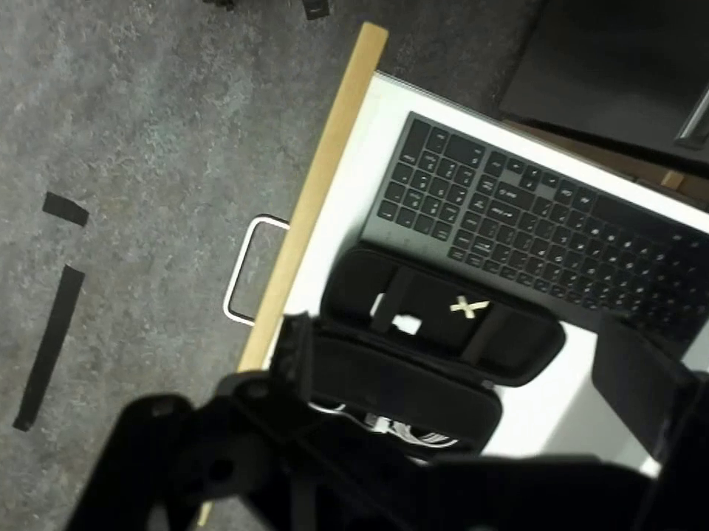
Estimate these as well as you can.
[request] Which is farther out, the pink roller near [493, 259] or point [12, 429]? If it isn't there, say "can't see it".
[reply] can't see it
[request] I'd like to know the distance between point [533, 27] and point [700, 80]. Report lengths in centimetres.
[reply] 68.9 centimetres
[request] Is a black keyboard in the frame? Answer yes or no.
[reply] yes
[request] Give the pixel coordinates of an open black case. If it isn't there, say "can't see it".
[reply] [440, 318]
